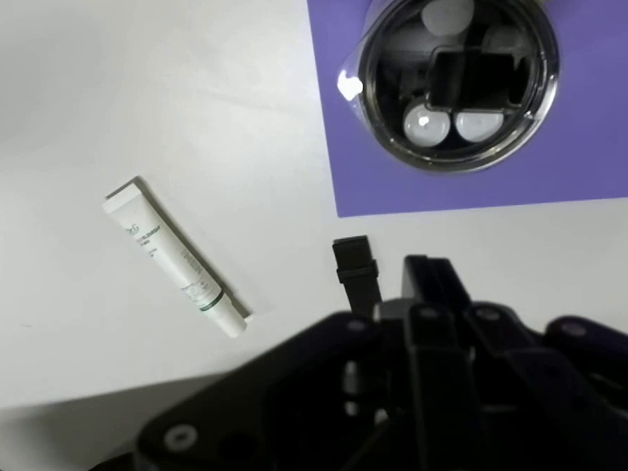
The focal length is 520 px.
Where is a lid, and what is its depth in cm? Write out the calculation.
Location: (400, 134)
Edges: (357, 73), (558, 73)
Size in pixels = 558 - 357 = 201 px
Physical size ~ 8.3 cm
Depth = focal length * physical size / size in pixels = 520 * 8.3 / 201 = 21.5 cm
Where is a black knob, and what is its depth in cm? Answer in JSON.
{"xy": [474, 80], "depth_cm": 22.3}
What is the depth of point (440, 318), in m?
0.12
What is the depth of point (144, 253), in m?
0.40
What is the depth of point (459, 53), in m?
0.22
